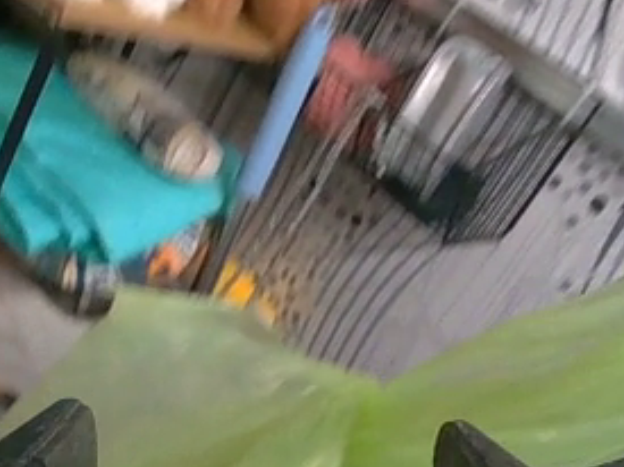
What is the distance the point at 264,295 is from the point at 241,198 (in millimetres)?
371

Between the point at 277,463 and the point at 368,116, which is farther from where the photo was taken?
the point at 368,116

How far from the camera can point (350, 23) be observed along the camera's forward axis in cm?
94.2

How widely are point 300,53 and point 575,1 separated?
30.5 centimetres

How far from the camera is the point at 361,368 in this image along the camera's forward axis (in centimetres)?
99.2

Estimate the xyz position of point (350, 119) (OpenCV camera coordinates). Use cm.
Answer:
(3.3, -9.7, 78.0)

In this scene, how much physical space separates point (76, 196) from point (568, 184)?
0.478 metres

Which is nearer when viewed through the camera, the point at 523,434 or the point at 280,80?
the point at 523,434

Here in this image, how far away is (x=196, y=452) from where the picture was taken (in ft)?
0.652

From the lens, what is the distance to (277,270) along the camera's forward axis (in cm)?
105.9

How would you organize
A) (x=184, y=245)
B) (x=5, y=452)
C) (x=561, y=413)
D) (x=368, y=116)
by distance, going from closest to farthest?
(x=5, y=452)
(x=561, y=413)
(x=184, y=245)
(x=368, y=116)

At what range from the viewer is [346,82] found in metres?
0.773

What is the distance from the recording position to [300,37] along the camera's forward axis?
2.277 feet

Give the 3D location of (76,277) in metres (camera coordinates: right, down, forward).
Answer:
(-0.167, 0.032, 0.620)

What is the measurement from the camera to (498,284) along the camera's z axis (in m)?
0.897

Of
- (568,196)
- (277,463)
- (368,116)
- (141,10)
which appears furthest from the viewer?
(568,196)

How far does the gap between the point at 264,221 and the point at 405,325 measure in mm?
223

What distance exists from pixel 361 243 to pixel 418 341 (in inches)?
4.96

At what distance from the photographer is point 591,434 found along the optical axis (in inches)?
6.29

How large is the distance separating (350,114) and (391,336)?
11.51 inches

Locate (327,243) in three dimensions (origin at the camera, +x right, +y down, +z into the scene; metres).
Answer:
(0.018, 0.013, 1.016)

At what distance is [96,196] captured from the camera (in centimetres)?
60.1
